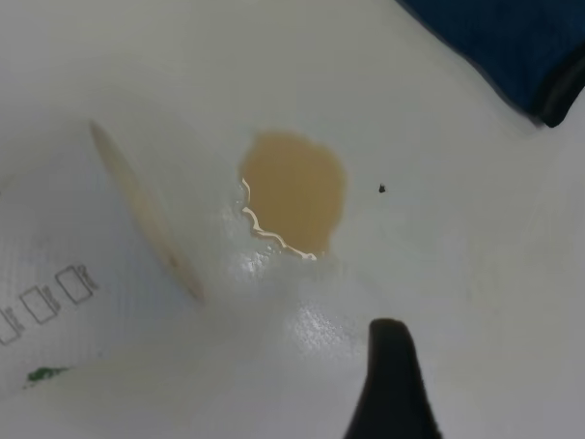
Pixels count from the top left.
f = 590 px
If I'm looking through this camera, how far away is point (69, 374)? 28.5 centimeters.
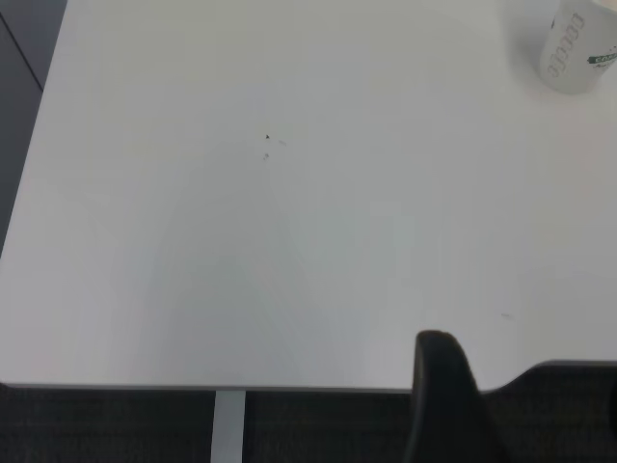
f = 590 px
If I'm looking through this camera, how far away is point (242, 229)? 51.6 centimeters.
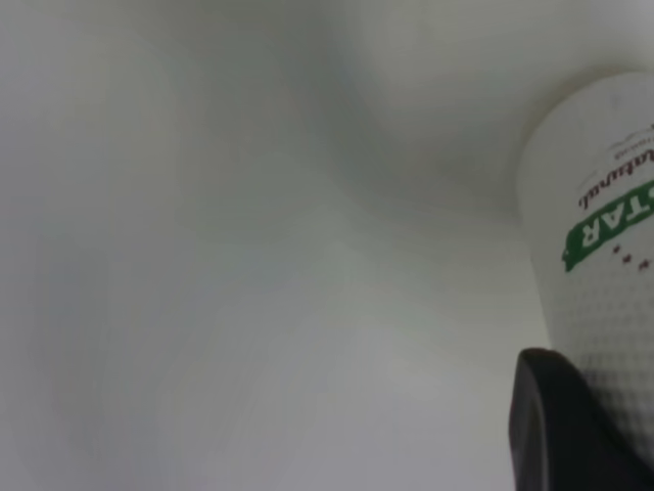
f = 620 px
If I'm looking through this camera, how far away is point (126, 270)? 19.8 centimeters.
